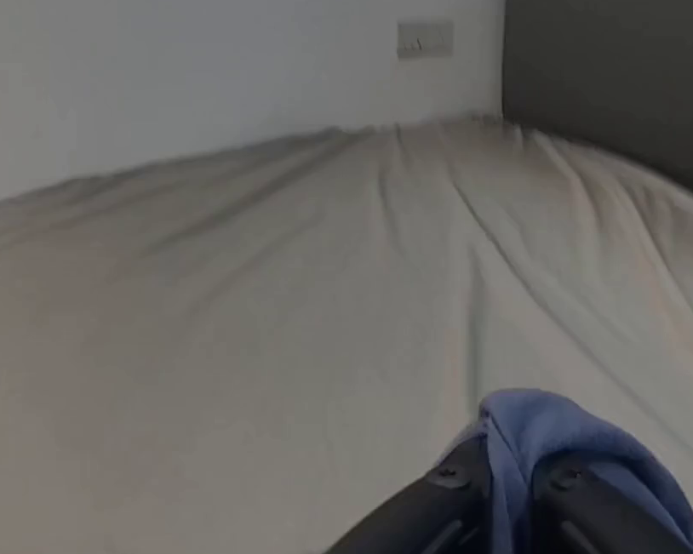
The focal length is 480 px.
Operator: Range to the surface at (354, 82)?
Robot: 126.7 cm.
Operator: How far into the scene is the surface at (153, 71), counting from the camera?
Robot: 111.4 cm.
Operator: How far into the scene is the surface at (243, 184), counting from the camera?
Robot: 101.0 cm.
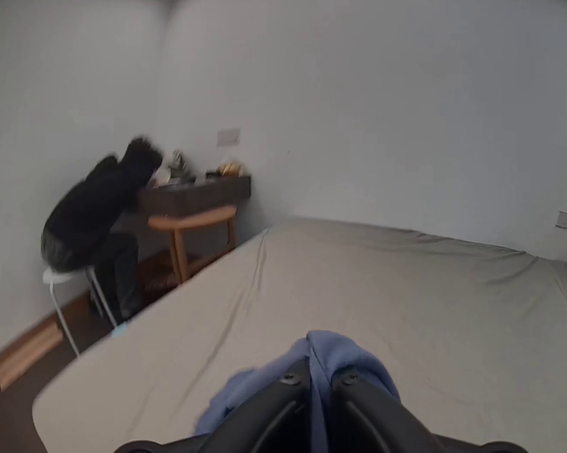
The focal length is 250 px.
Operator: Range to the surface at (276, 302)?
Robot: 64.6 cm.
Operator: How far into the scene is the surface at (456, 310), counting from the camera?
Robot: 54.9 cm.
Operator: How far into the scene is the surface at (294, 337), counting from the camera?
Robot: 51.0 cm.
